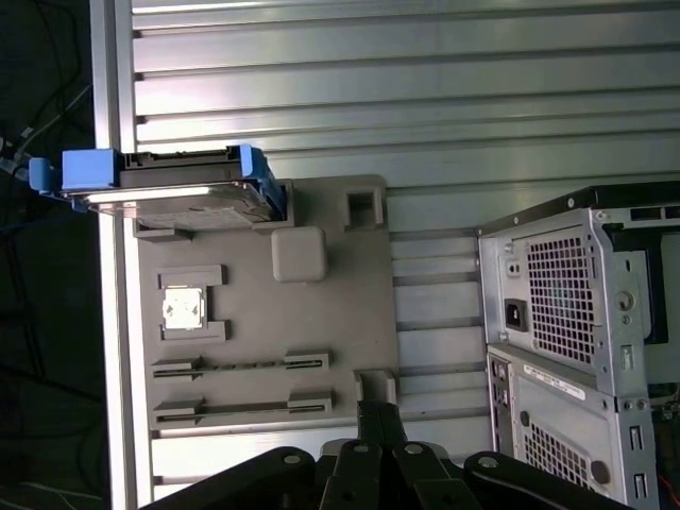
In this image, the depth of the small raised block at (374, 385) is roughly 348 mm.
For the surface at (437, 289) versus the disk at (170, 189), the deeper object is the surface at (437, 289).
From the lens, the small chip at (181, 311) is about 344 mm away.
The depth of the surface at (610, 91) is 376 mm.
The z-distance from the camera to the surface at (400, 241) is 369 mm.
